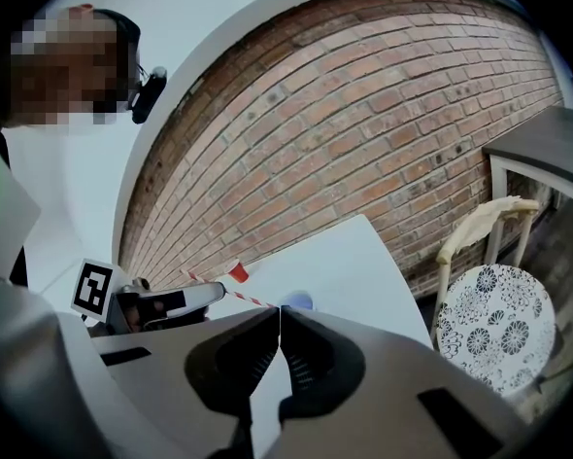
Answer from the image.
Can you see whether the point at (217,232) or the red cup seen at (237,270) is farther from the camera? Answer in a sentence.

The point at (217,232) is further.

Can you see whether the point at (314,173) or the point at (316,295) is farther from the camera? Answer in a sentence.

The point at (314,173) is further.

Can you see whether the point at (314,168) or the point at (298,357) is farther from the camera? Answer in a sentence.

The point at (314,168) is further.

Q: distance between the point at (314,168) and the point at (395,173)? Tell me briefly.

Around 0.27 metres, point to point.

